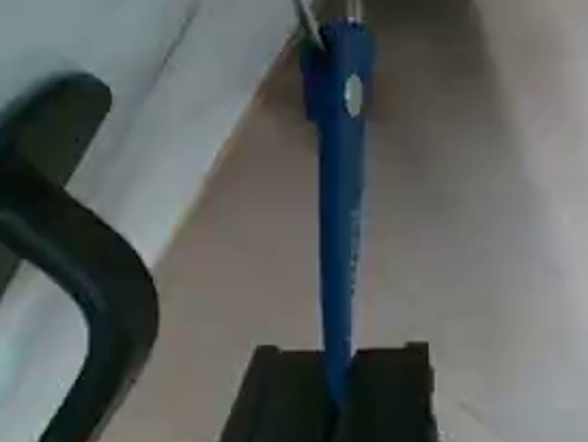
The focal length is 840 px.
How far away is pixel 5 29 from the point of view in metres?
0.106

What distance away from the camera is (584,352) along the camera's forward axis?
0.282m

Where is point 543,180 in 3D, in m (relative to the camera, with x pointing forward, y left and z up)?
(0.269, -0.083, 0.013)

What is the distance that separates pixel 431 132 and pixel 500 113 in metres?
0.024

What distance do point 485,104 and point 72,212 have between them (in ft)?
0.545

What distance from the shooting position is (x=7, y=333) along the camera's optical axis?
0.606ft

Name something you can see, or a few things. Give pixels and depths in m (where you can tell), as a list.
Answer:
- black handle (52, 251): 0.132 m
- blue strap (337, 171)

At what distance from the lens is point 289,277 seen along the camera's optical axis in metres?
0.302

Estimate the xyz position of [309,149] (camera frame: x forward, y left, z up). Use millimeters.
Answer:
(287, -6, 25)

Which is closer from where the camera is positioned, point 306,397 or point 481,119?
point 306,397

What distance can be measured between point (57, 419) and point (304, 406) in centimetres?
4.2

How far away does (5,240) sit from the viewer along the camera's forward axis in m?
0.133

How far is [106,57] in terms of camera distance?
0.138m

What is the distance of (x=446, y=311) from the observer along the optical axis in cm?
29.1

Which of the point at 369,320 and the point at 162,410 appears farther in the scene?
the point at 162,410

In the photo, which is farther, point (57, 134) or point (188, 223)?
point (188, 223)

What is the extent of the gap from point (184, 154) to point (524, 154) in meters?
0.111

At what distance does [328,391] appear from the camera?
0.134 metres
